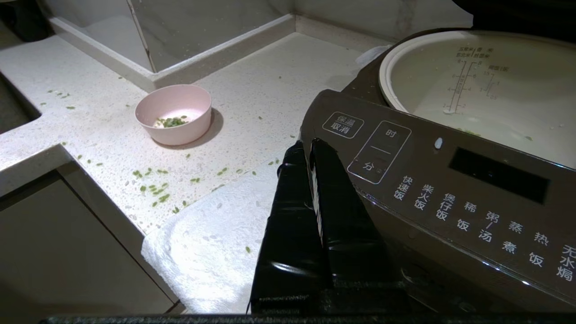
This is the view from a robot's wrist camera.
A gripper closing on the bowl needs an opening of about 0.119 m.
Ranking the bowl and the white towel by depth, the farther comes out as the bowl.
